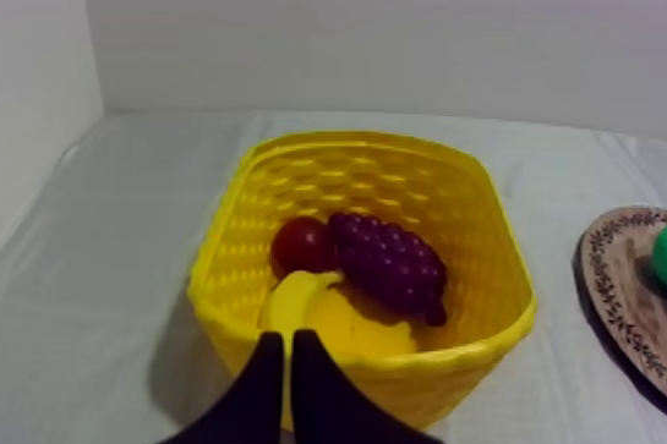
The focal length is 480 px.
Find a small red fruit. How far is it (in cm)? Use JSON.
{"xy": [300, 242], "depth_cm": 37.6}
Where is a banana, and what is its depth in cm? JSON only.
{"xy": [291, 301], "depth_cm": 33.9}
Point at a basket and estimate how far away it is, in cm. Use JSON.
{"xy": [476, 356], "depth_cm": 20.2}
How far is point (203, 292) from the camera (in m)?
0.243
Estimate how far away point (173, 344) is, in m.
0.352
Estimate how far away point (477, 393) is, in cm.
30.7
